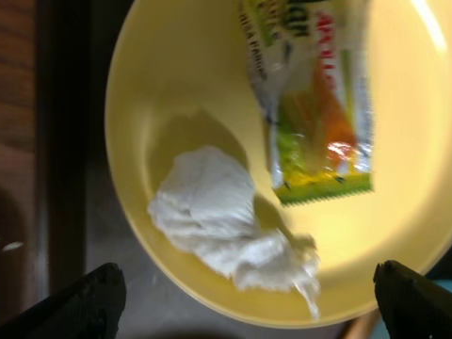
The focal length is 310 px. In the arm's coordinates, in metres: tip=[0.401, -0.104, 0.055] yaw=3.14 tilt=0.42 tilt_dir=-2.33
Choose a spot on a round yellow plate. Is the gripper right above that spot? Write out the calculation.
Round yellow plate: at (182, 106)
Where the gripper would land: (222, 239)
Offset right in the picture ≈ -0.013 m
Offset up in the picture ≈ 0.054 m
Picture right, in the arm's axes = (cos(yaw), sin(yaw)) = (cos(3.14), sin(3.14)) = (-1.000, 0.002)
Picture up, in the arm's axes = (-sin(yaw), cos(yaw)) = (-0.002, -1.000)
Move = offset right × picture right + offset up × picture up = -0.013 × (-1.000, 0.002) + 0.054 × (-0.002, -1.000) = (0.013, -0.054) m
New position = tip + move = (0.401, -0.104) + (0.013, -0.054) = (0.414, -0.158) m
Length of the move = √(0.013² + (-0.054)²) = 0.056 m
Lined up (within 0.02 m)? 0.056 ≥ 0.02, so no
